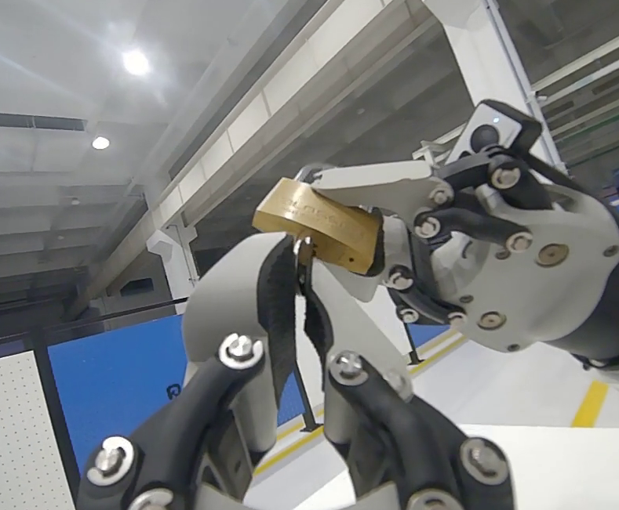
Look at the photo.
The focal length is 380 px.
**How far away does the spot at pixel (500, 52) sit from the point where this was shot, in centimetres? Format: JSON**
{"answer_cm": 587.5}

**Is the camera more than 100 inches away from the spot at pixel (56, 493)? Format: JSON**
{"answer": false}

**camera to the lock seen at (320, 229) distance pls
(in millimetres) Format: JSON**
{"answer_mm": 148}

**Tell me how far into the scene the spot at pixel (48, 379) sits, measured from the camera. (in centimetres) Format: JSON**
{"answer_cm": 173.4}

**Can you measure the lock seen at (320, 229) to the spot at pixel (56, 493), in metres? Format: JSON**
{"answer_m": 2.181}

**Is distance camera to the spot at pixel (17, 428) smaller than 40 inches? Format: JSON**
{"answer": false}

